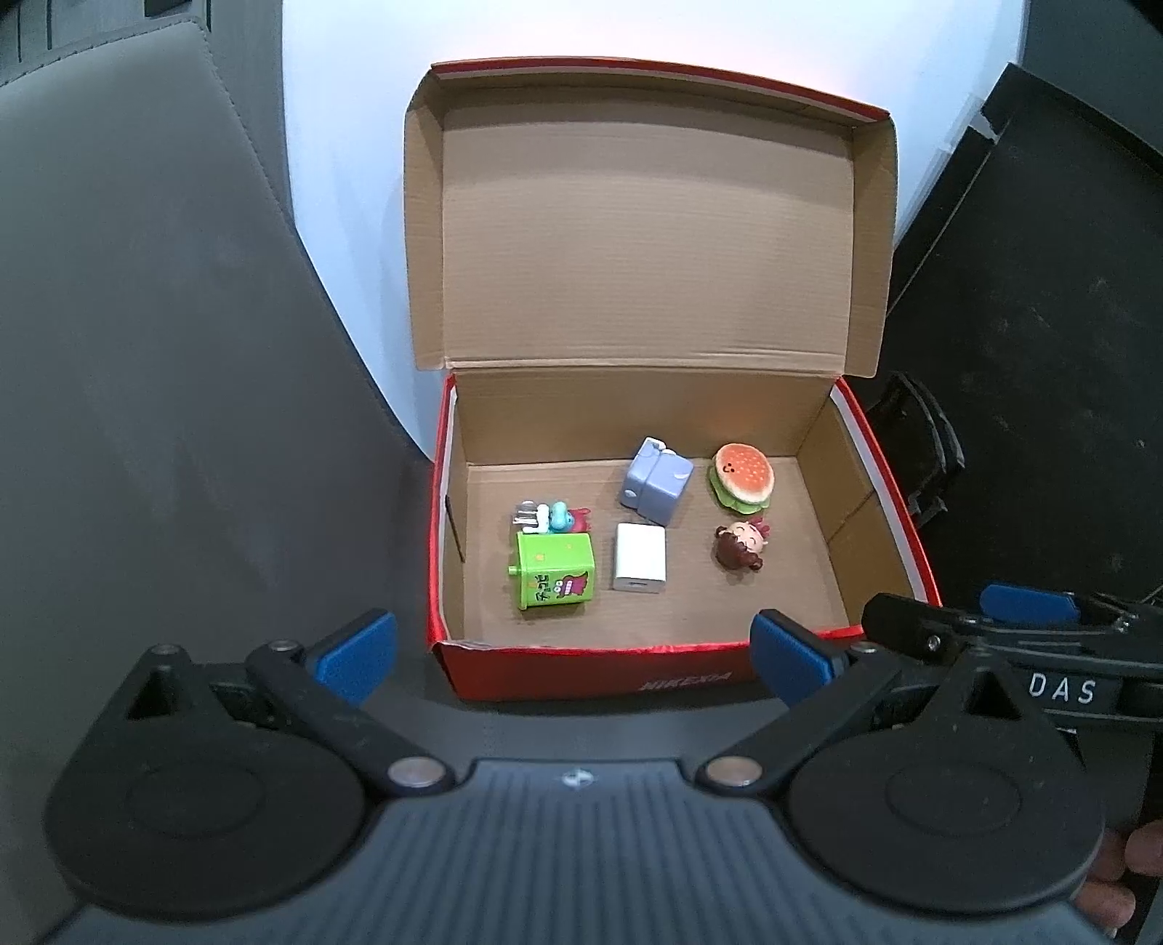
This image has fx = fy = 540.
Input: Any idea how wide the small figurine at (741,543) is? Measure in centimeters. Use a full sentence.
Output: Measured across, the small figurine at (741,543) comes to 4.1 centimeters.
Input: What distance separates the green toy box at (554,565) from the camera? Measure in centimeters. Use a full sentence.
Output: The distance from the camera to the green toy box at (554,565) is 35.4 centimeters.
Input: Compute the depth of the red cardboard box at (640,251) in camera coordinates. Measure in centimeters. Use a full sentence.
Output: Measured from the camera, the red cardboard box at (640,251) is 34.9 centimeters away.
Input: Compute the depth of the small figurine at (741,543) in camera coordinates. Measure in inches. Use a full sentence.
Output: The small figurine at (741,543) sits 15.7 inches from the camera.
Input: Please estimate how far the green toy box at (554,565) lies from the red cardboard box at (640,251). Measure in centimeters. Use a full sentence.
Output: The distance separating the green toy box at (554,565) and the red cardboard box at (640,251) is roughly 22.5 centimeters.
